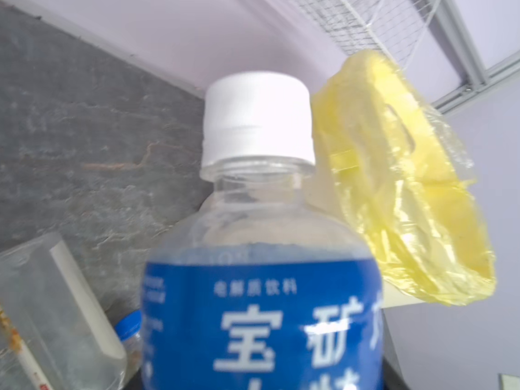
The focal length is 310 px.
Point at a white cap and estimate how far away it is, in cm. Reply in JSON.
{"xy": [258, 105], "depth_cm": 8.4}
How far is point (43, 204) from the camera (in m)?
0.329
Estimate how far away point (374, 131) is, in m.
0.242
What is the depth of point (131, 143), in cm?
43.6
